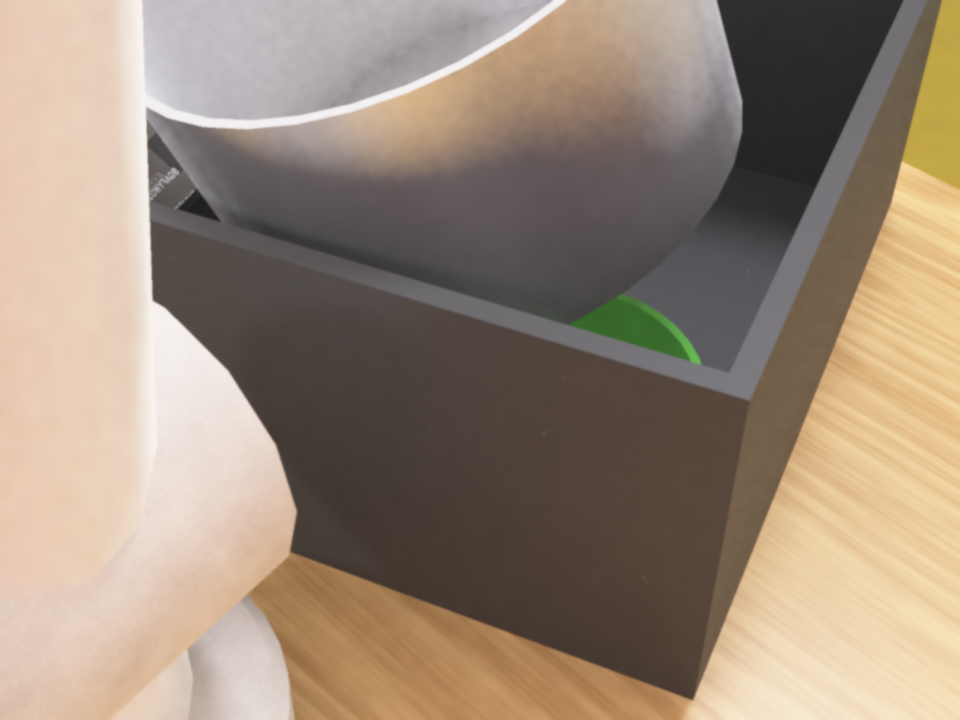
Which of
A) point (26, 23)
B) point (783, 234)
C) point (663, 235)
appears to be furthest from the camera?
point (783, 234)

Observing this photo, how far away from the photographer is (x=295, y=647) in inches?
16.69

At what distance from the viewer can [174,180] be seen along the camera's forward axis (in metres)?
0.516

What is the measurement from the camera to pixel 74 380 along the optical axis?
9.63 inches

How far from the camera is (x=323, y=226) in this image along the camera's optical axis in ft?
1.265

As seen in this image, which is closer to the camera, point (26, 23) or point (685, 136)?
point (26, 23)

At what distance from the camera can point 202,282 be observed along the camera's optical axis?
1.262 feet

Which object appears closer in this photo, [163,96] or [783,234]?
[163,96]

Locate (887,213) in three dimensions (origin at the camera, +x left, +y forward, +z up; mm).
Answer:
(-164, 580, 59)

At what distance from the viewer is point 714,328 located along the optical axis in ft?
1.719

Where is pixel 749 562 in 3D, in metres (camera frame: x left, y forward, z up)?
(-0.084, 0.449, -0.063)

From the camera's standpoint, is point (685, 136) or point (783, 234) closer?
point (685, 136)

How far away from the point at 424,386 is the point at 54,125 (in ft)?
0.592

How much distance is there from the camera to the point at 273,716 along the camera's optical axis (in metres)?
0.367

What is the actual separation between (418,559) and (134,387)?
172mm

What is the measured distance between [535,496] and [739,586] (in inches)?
3.67

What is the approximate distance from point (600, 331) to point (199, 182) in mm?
155

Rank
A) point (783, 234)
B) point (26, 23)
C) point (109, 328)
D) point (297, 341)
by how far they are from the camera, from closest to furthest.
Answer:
point (26, 23)
point (109, 328)
point (297, 341)
point (783, 234)

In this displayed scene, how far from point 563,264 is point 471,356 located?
0.172 feet

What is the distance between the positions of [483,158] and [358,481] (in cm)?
10.4

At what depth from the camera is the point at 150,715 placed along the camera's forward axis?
0.341 meters

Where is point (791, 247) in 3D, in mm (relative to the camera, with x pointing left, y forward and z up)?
(-80, 371, 29)

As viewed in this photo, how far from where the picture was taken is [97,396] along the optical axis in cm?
25.5
